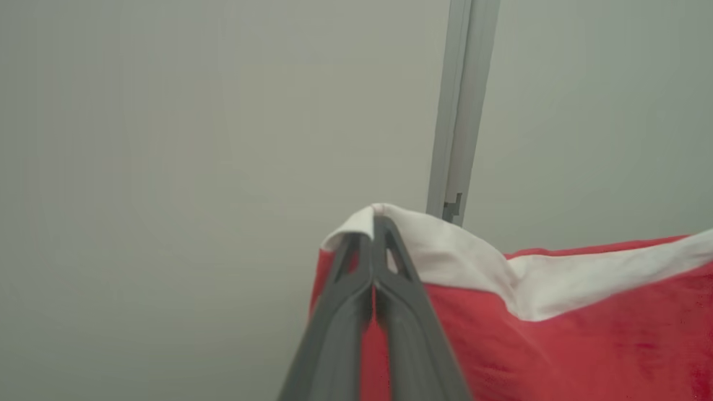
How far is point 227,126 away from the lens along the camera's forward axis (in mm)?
370

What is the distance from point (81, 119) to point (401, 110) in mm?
321

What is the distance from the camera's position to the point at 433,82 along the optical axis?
0.430 m

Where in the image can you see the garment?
(639,360)

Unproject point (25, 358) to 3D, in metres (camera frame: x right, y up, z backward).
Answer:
(-0.353, -0.169, -0.380)

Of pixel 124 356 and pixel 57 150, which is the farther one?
pixel 124 356

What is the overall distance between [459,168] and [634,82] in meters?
0.337

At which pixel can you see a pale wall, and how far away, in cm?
[134, 105], 33.8 cm

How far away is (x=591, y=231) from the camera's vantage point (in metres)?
0.625

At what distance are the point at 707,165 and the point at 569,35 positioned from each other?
0.495 meters

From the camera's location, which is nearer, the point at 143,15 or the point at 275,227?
the point at 143,15

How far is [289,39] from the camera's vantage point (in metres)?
0.361

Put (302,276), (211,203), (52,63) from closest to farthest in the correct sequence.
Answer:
(52,63), (211,203), (302,276)

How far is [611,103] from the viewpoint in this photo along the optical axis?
53.3 cm

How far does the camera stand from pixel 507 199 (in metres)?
0.539

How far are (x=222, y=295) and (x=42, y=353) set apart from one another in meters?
0.191

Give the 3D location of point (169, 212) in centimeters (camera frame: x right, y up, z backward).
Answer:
(-19.5, -1.3, -38.0)

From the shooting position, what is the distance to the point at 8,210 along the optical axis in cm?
33.1

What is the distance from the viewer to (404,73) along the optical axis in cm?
41.3
